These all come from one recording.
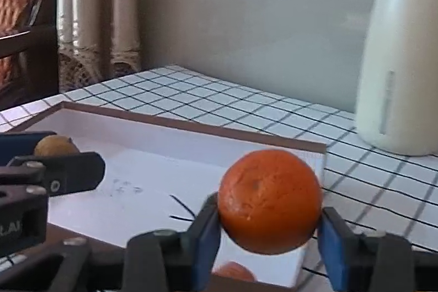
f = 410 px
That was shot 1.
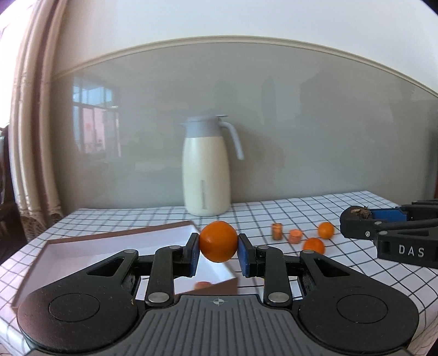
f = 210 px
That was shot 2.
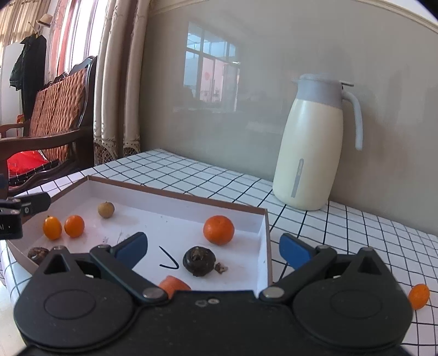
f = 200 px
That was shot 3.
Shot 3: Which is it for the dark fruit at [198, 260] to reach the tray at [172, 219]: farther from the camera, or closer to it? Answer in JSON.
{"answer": "farther"}
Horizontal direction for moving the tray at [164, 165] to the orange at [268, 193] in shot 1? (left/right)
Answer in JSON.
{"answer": "right"}
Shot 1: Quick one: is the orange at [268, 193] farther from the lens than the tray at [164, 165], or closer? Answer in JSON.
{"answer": "closer"}
